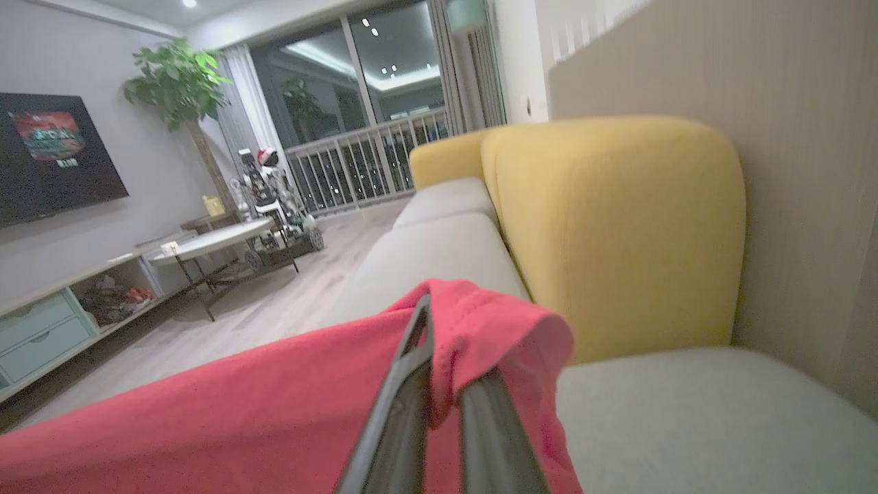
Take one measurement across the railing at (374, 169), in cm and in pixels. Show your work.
Actual size ≈ 82.8 cm
Endpoints: (364, 129), (383, 200)
Size in pixels = sqrt((383 - 364)^2 + (200 - 129)^2) = 73 px
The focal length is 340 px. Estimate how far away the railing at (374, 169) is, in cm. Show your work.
Depth = focal length * actual size / size in pixels = 340 * 82.8 / 73 = 385.6 cm
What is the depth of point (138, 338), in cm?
217.9
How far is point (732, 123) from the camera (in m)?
0.534
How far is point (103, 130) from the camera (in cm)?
239.3
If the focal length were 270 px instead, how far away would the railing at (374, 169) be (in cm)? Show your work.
Depth = focal length * actual size / size in pixels = 270 * 82.8 / 73 = 306.2 cm
